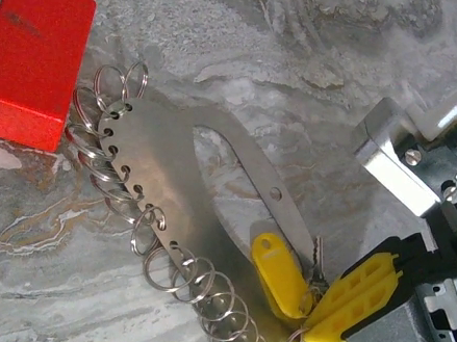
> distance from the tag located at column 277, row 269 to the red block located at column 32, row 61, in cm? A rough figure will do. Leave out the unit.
14
